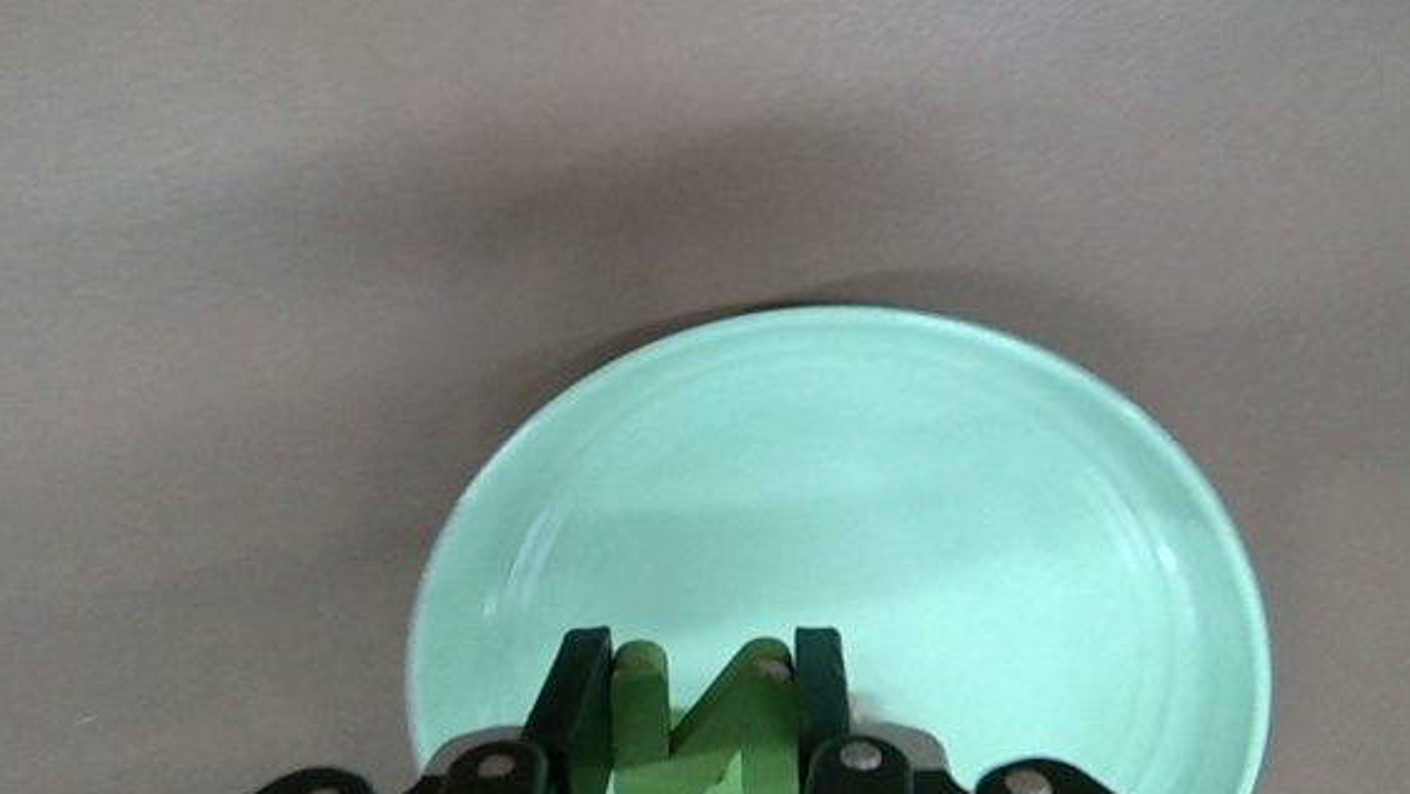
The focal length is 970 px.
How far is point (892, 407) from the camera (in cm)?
22.6
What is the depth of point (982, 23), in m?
0.209
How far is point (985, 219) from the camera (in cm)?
21.9
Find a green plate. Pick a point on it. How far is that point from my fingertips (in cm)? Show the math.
Where the fingertips would meet: pixel (700, 680), depth ≈ 16.4 cm
Green plate: pixel (900, 479), depth ≈ 23.1 cm
Forward = object depth − fingertip depth = 23.1 − 16.4 = 6.7 cm
Right of the fingertips ≈ 4.3 cm
Down from the fingertips ≈ -2.3 cm
Straight-line distance = √(forward² + right² + down²) = √(6.7² + 4.3² + (-2.3)²) = 8.3 cm
